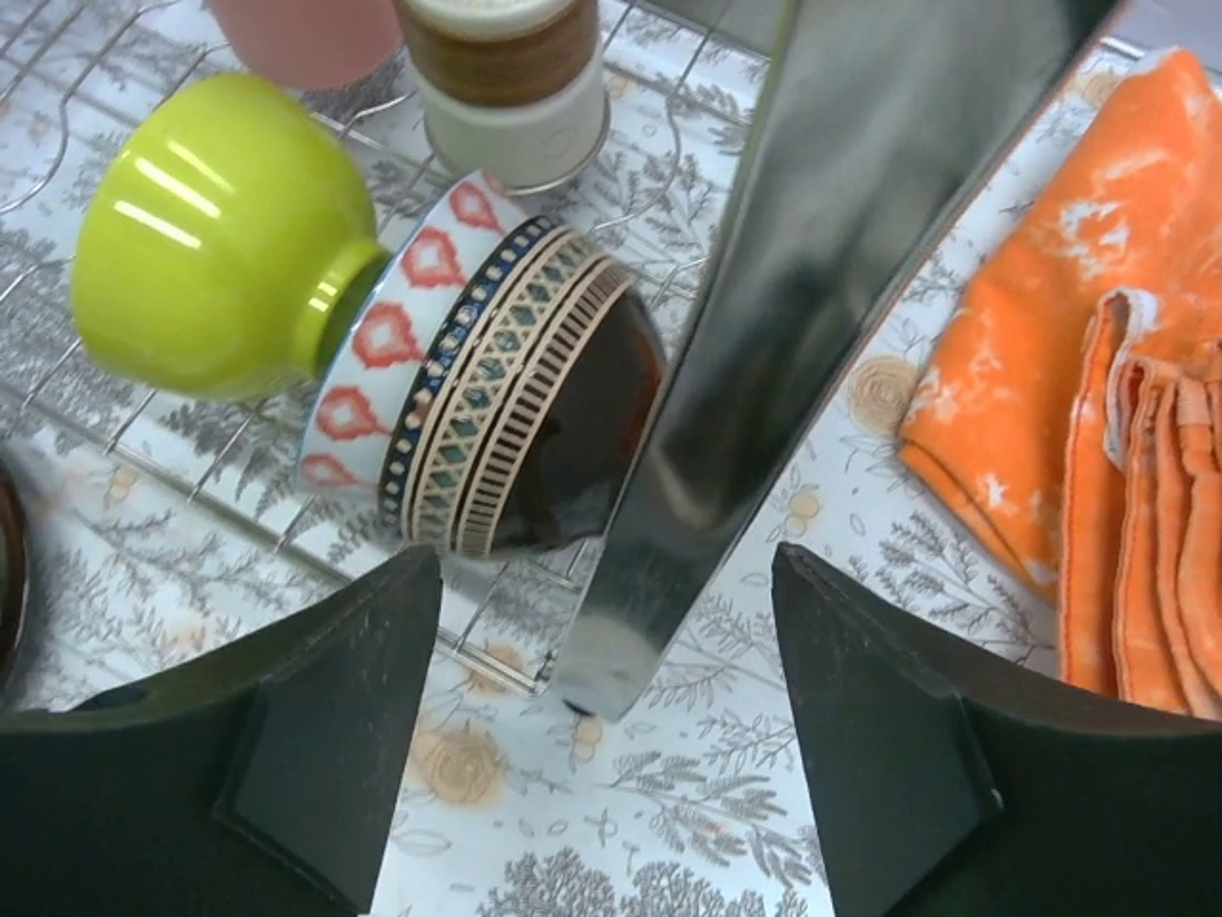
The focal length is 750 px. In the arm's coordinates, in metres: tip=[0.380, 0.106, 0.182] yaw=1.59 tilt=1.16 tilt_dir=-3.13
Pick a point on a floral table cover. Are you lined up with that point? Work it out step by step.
Floral table cover: pixel (537, 810)
Going straight down, the gripper lands at: (604, 563)
Error right in the image ≈ -0.025 m
Error up in the image ≈ -0.071 m
Image right, in the arm's axes = (cos(yaw), sin(yaw)) = (cos(1.59), sin(1.59)) = (-0.019, 1.000)
Image up, in the arm's axes = (-sin(yaw), cos(yaw)) = (-1.000, -0.019)
Move = error right × image right + error up × image up = -0.025 × (-0.019, 1.000) + (-0.071) × (-1.000, -0.019) = (0.071, -0.024) m
Goal = tip + move = (0.380, 0.106) + (0.071, -0.024) = (0.451, 0.082) m
Distance to move = √(0.071² + (-0.024)²) = 0.075 m
Lined up (within 0.02 m)? 0.075 ≥ 0.02, so no
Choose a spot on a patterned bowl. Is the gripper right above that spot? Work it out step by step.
Patterned bowl: pixel (379, 358)
Going straight down, the gripper lands at: (604, 563)
Error right in the image ≈ -0.057 m
Error up in the image ≈ 0.055 m
Image right, in the arm's axes = (cos(yaw), sin(yaw)) = (cos(1.59), sin(1.59)) = (-0.019, 1.000)
Image up, in the arm's axes = (-sin(yaw), cos(yaw)) = (-1.000, -0.019)
Move = error right × image right + error up × image up = -0.057 × (-0.019, 1.000) + 0.055 × (-1.000, -0.019) = (-0.054, -0.058) m
Goal = tip + move = (0.380, 0.106) + (-0.054, -0.058) = (0.326, 0.048) m
Distance to move = √((-0.054)² + (-0.058)²) = 0.079 m
Lined up (within 0.02 m)? 0.079 ≥ 0.02, so no
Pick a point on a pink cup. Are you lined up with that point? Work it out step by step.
Pink cup: pixel (298, 42)
Going straight down, the gripper lands at: (604, 563)
Error right in the image ≈ -0.117 m
Error up in the image ≈ 0.212 m
Image right, in the arm's axes = (cos(yaw), sin(yaw)) = (cos(1.59), sin(1.59)) = (-0.019, 1.000)
Image up, in the arm's axes = (-sin(yaw), cos(yaw)) = (-1.000, -0.019)
Move = error right × image right + error up × image up = -0.117 × (-0.019, 1.000) + 0.212 × (-1.000, -0.019) = (-0.210, -0.121) m
Goal = tip + move = (0.380, 0.106) + (-0.210, -0.121) = (0.170, -0.015) m
Distance to move = √((-0.210)² + (-0.121)²) = 0.242 m
Lined up (within 0.02 m)? 0.242 ≥ 0.02, so no
